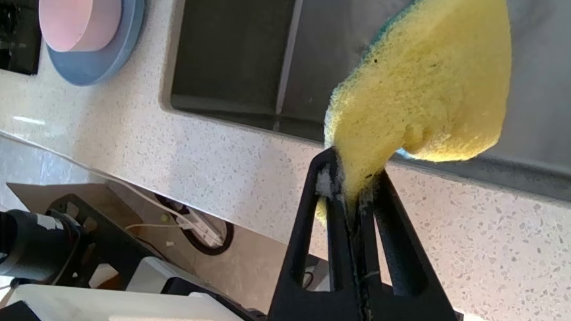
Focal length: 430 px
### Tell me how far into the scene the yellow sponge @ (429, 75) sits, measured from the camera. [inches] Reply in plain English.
The yellow sponge @ (429, 75) appears at a camera distance of 5.2 inches.

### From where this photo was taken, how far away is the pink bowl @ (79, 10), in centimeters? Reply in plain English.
The camera is separated from the pink bowl @ (79, 10) by 52.5 centimeters.

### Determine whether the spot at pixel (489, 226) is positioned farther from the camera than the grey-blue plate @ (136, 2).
No

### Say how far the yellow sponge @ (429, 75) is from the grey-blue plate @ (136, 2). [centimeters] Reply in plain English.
The direct distance between the yellow sponge @ (429, 75) and the grey-blue plate @ (136, 2) works out to 48.7 centimeters.

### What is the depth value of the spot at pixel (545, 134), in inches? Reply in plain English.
From where the picture was taken, the spot at pixel (545, 134) is about 18.1 inches away.

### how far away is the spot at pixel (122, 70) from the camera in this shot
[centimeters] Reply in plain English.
Seen from the camera, the spot at pixel (122, 70) lies at a depth of 56.6 centimeters.

